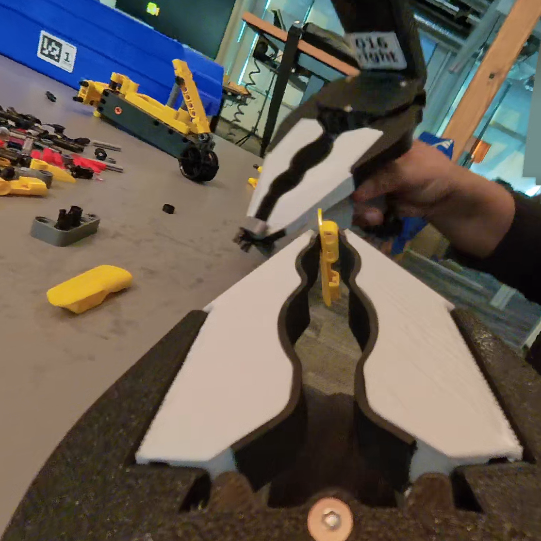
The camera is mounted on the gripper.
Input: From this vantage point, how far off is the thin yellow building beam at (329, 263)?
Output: 13.8 cm
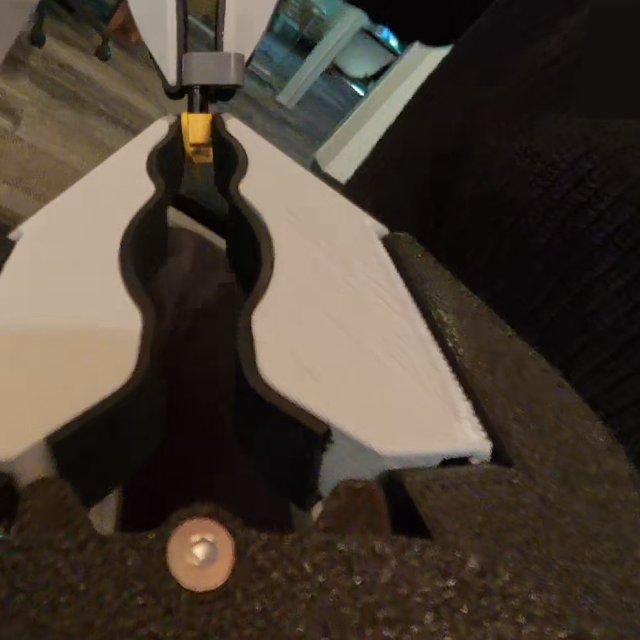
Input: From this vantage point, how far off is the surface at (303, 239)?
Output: 9.5 cm
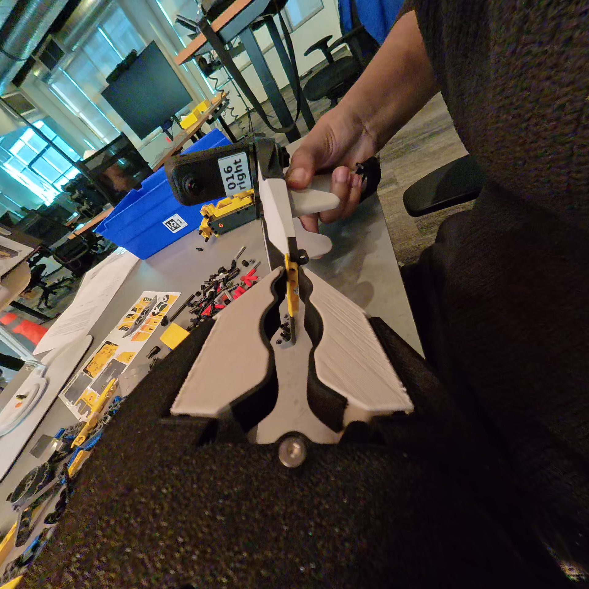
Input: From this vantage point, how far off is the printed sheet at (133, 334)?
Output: 36.6 cm
